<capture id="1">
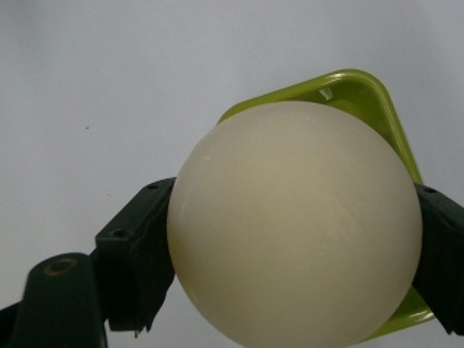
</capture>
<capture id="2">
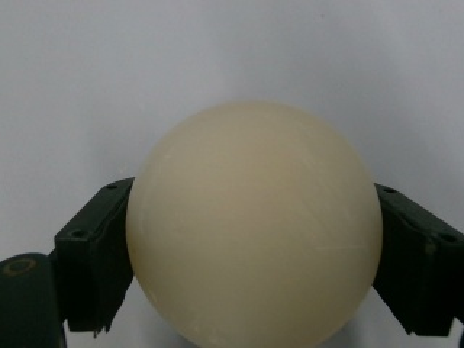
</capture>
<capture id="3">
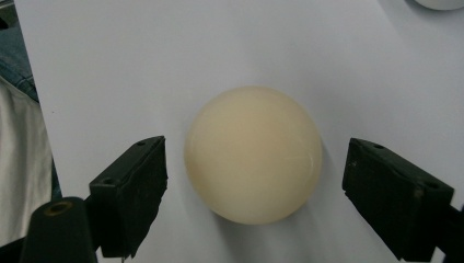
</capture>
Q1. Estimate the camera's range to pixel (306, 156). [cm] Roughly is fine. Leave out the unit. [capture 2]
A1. 7

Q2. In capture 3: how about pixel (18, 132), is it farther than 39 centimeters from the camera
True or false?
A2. False

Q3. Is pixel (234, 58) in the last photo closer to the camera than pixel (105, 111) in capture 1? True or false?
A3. True

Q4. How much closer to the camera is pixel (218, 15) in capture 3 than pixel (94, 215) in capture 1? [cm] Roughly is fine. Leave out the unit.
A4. 4

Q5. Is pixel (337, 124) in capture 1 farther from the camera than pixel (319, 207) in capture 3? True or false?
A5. False

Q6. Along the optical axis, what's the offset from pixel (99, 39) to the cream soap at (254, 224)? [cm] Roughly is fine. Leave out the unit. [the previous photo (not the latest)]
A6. -4

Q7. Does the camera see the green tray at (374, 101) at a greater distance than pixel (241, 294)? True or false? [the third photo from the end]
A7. True

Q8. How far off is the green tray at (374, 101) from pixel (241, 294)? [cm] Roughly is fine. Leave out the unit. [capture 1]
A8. 13

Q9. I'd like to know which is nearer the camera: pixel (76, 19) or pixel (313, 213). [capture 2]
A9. pixel (313, 213)

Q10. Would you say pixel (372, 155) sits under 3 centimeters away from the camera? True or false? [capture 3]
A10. False

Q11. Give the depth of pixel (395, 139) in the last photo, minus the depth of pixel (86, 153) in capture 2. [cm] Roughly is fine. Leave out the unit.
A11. 3

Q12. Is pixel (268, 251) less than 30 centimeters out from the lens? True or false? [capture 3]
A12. True

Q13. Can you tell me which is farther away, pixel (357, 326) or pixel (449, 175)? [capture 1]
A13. pixel (449, 175)

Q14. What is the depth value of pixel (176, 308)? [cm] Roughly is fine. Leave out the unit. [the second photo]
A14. 7

